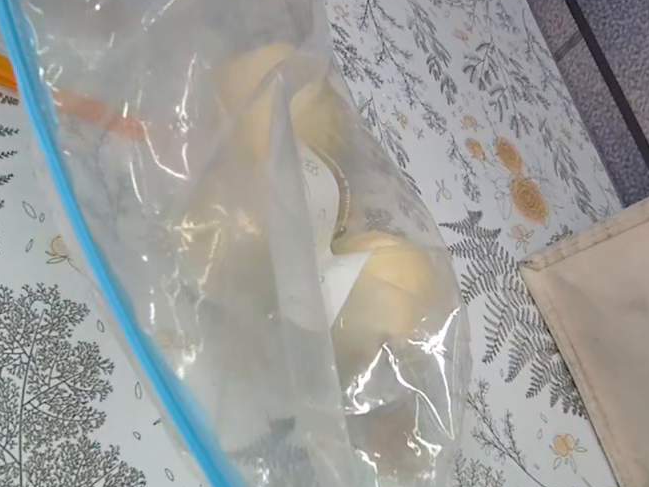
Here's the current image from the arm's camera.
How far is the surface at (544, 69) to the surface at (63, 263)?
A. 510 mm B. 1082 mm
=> A. 510 mm
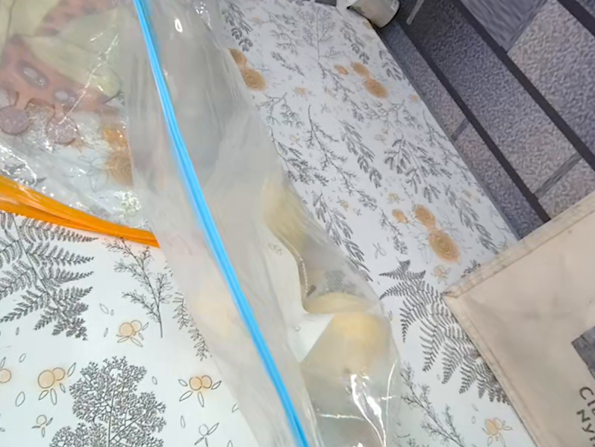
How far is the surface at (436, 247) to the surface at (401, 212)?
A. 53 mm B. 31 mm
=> A. 53 mm
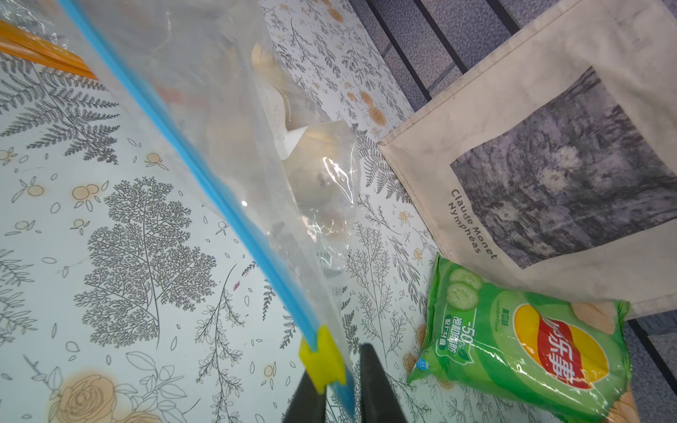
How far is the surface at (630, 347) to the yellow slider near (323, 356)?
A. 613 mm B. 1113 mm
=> A. 613 mm
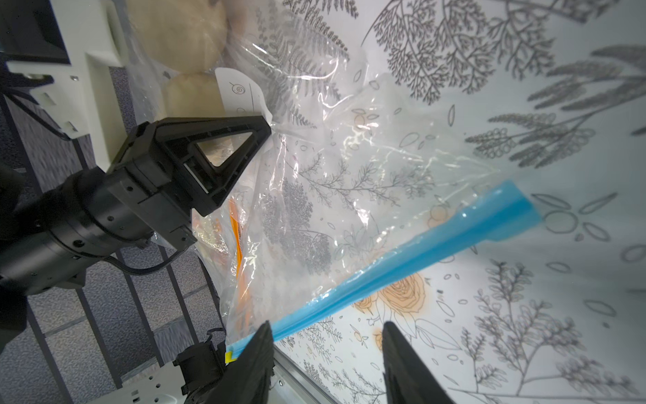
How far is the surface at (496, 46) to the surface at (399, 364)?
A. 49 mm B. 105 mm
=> B. 105 mm
